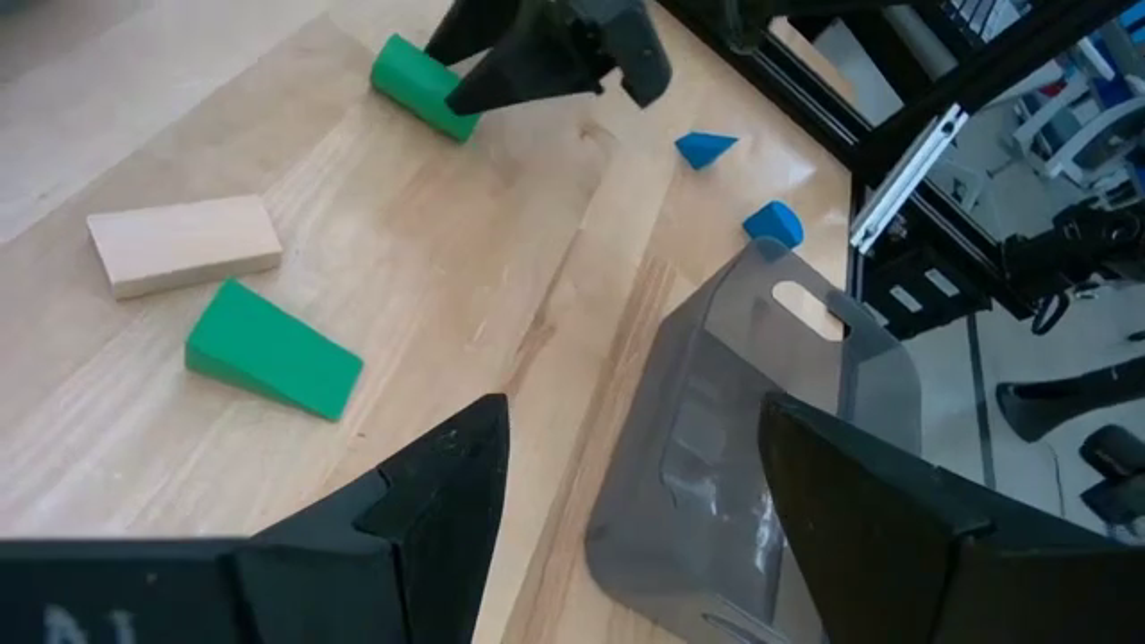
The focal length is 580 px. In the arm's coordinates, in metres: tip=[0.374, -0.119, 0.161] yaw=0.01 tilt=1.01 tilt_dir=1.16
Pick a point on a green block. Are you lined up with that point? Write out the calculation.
Green block: at (256, 349)
Going straight down, the gripper lands at: (382, 554)
Gap right in the image ≈ -0.064 m
Gap up in the image ≈ 0.065 m
Image right, in the arm's axes = (cos(yaw), sin(yaw)) = (cos(0.01), sin(0.01)) = (1.000, 0.010)
Image up, in the arm's axes = (-sin(yaw), cos(yaw)) = (-0.010, 1.000)
Move = gap right * image right + gap up * image up = -0.064 * (1.000, 0.010) + 0.065 * (-0.010, 1.000) = (-0.065, 0.064) m
New position = tip + move = (0.374, -0.119) + (-0.065, 0.064) = (0.309, -0.055) m
Length of the move = sqrt((-0.065)^2 + 0.064^2) = 0.091 m
Lined up (within 0.02 m)? 0.091 >= 0.02, so no
